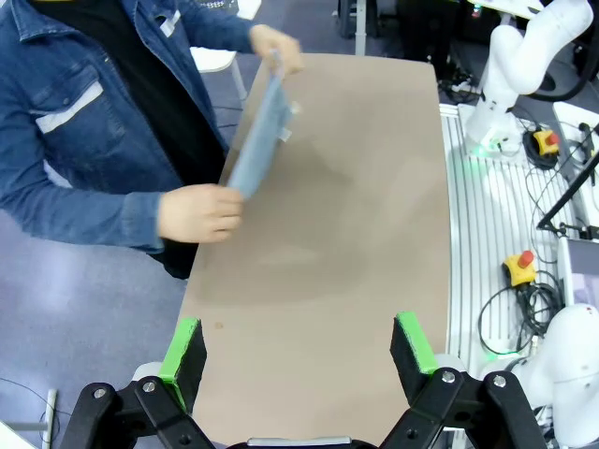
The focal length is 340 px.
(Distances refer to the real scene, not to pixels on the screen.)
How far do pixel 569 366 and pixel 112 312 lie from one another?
1.999m

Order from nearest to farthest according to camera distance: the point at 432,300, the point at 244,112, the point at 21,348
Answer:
the point at 432,300 → the point at 244,112 → the point at 21,348

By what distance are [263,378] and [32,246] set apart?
2.272 m

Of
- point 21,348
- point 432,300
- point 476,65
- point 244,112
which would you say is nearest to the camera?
point 432,300

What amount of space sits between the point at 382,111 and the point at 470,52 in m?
2.080

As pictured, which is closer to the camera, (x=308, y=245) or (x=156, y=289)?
(x=308, y=245)

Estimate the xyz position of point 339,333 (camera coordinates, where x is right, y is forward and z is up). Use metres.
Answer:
(0.086, 0.691, -0.217)

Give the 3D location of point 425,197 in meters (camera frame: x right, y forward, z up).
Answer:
(0.316, 0.804, 0.082)

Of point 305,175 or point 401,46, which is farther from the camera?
point 401,46

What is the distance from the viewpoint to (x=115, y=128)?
1.804 ft

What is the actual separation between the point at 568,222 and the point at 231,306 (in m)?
1.066

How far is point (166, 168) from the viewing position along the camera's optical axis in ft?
2.254

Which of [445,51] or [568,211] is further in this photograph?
[445,51]

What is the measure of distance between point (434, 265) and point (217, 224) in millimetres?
493

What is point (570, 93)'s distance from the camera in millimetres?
1021

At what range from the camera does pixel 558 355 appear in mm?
418

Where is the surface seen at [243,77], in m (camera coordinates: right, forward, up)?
(-0.418, 2.394, 1.172)

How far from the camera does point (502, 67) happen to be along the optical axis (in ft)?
2.441

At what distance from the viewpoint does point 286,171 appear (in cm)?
87.9

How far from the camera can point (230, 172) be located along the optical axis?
2.948 feet

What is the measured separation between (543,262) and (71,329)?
2312mm

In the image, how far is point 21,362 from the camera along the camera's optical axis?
1578mm

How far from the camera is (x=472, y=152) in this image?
100.5 centimetres
